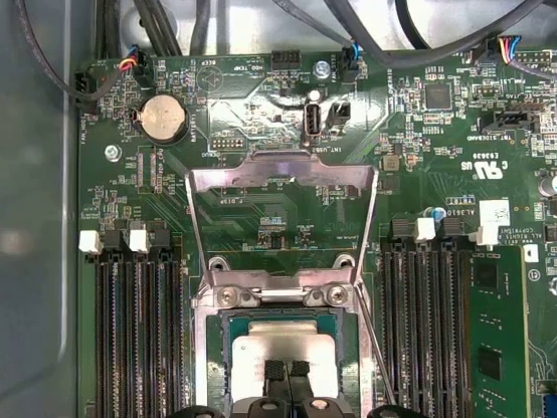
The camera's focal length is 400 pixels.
- I'd like to know the distance between the green memory module at pixel <498, 360> and the cpu cover at pixel <282, 172>. In meters, please. Leave out the unit.
= 0.111
- Which has more distance from the camera: pixel <227, 76> or the green memory module at pixel <498, 360>?
= pixel <227, 76>
- Check: the cpu cover at pixel <282, 172> nearer than 0.07 metres to camera? Answer yes or no.
= no
- Pixel <227, 76> from pixel <293, 193>, distance? In meters, please. Leave out the unit.
= 0.061
- Give the depth of pixel <542, 383> relative to the camera. In meters, please. Leave out the unit.
= 0.171
